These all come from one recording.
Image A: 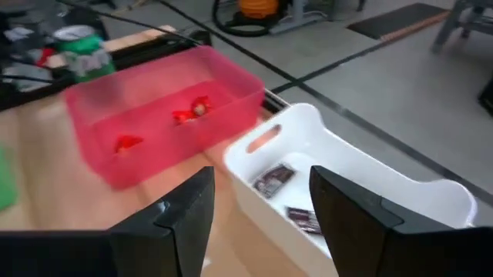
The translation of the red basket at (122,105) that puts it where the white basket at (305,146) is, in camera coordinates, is 0.297 m to the right, 0.069 m down and 0.093 m back.
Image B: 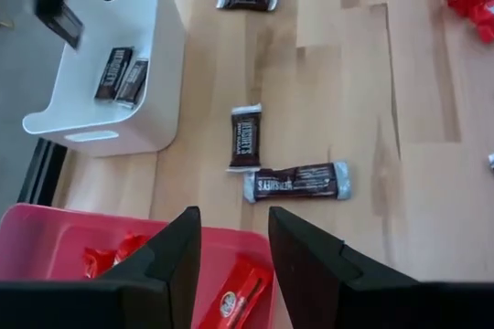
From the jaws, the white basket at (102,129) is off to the left as seen in the photo.
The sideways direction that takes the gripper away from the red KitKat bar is left.
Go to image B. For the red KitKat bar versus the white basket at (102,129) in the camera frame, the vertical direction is down.
